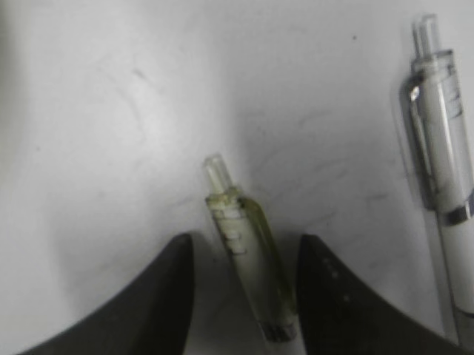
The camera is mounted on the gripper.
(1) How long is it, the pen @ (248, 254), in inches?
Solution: 2.6 in
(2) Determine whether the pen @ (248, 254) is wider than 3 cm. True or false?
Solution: false
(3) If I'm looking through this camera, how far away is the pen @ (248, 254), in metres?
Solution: 0.115 m
